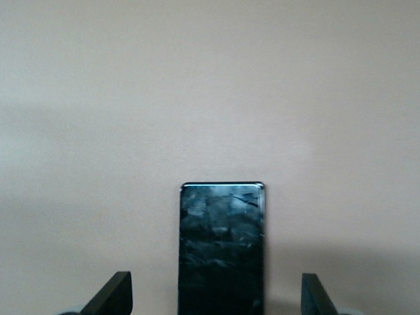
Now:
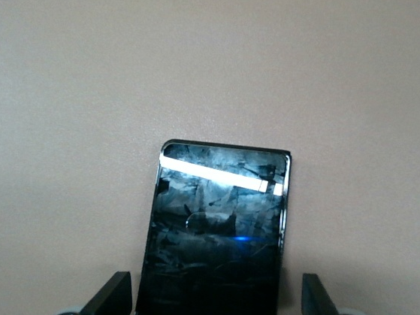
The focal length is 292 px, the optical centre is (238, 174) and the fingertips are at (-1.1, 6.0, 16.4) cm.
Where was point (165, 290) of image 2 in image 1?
[194, 278]
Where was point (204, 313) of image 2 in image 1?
[219, 290]
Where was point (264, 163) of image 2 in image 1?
[245, 192]
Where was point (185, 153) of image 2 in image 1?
[195, 191]
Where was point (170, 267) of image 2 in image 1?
[195, 264]
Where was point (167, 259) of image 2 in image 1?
[192, 259]
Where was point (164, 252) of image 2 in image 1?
[190, 255]
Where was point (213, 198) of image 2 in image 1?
[216, 218]
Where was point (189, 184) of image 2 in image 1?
[200, 211]
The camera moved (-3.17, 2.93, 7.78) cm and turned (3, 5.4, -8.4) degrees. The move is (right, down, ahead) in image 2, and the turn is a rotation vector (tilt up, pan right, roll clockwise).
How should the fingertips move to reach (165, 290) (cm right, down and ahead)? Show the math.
In image 1: (194, 278)
Lens distortion: small, but the point shifts too little to triangulate reliably
Depth by eye ≈ 14.7 cm
Right of the camera = (x − centre x) × depth / focal length = (165 − 238) × 14.7 / 292 = -3.7 cm
Down from the camera = (y − centre y) × depth / focal length = (290 − 174) × 14.7 / 292 = 5.8 cm
From the fingertips = (right, down, depth) − fingertips = (-3.7, 5.8, 14.7) − (-1.1, 6.0, 16.4) = (-2.6, -0.2, -1.7) cm
If I closed now, would that point be between the fingertips? maybe
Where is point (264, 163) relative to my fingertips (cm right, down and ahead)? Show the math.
In image 1: (245, 192)
Lens distortion: small
With the camera's turn undone = (245, 192) rotated by (-3, -5.4, 8.4) degrees = (214, 206)
Disparity in x = 214 − 264 = -50 px
Pixels from centre = 214 − 238 = -24 px
Depth = (focal length × move right − pixels from centre × move ahead) / disparity = (292 × (-3.17) − (-24) × 7.78) / (-50) = (-925.64 − (-186.72)) / (-50) = -738.92 / (-50) = 14.8 cm
Right of the camera = (x − centre x) × depth / focal length = (264 − 238) × 14.8 / 292 = 1.3 cm
Down from the camera = (y − centre y) × depth / focal length = (163 − 174) × 14.8 / 292 = -0.6 cm
From the fingertips = (right, down, depth) − fingertips = (1.3, -0.6, 14.8) − (-1.1, 6.0, 16.4) = (2.4, -6.6, -1.6) cm
If I closed now, would that point be between the fingertips? no
